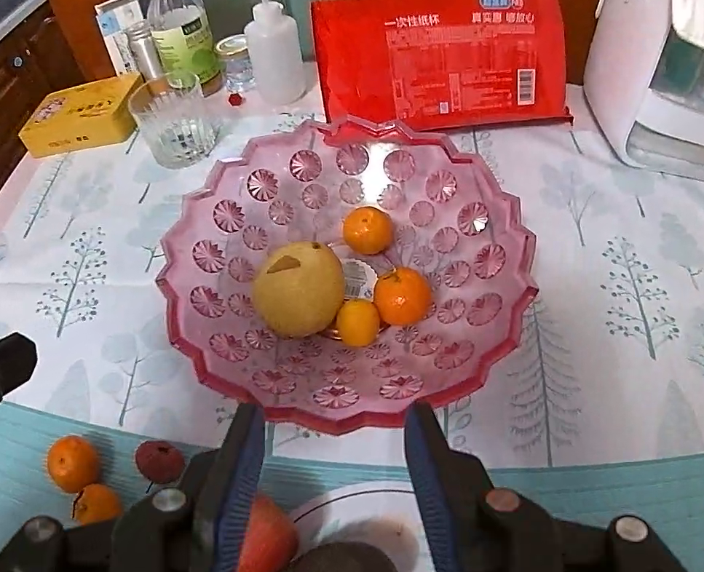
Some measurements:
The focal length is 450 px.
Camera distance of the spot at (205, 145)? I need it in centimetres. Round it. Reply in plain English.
47 centimeters.
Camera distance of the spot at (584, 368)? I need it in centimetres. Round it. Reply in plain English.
33 centimeters.
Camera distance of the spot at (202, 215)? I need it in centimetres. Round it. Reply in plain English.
35 centimeters.
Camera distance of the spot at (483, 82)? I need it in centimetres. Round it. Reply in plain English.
42 centimeters.
